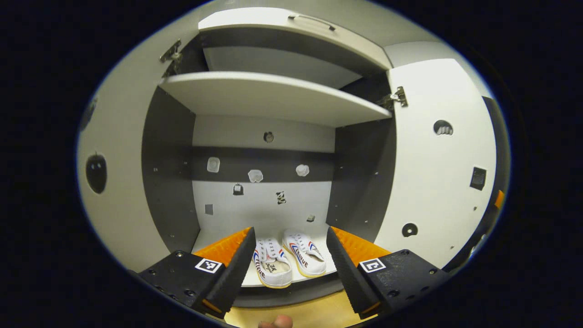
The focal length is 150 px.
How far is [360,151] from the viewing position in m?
0.393

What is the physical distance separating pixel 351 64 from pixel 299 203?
529 mm

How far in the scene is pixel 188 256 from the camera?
62 mm

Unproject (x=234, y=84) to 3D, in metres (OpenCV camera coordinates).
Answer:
(-0.091, -0.148, 0.189)

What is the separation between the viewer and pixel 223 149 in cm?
38.5

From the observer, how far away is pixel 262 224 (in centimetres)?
45.8

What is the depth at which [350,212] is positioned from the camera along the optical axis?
421 millimetres

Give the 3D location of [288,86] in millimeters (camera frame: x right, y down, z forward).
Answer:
(-5, -144, 204)

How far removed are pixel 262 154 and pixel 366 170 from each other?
0.309 m

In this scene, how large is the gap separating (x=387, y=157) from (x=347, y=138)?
17.8 centimetres

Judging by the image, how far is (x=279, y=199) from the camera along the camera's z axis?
471mm

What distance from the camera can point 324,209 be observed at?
550mm

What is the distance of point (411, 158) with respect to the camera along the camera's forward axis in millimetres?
232

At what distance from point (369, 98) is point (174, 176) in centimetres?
55.4

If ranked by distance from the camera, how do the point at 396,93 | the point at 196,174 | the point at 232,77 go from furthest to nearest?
the point at 196,174, the point at 396,93, the point at 232,77

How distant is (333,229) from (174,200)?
32.2 cm

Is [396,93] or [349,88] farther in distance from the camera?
[349,88]

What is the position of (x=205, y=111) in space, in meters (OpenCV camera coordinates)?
(-0.236, -0.165, 0.326)

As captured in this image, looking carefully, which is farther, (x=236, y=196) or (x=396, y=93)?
(x=236, y=196)

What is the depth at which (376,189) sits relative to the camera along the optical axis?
0.328 metres

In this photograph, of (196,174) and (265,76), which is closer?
(265,76)

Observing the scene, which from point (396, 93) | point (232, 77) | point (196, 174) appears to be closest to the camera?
point (232, 77)

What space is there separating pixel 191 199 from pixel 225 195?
110mm
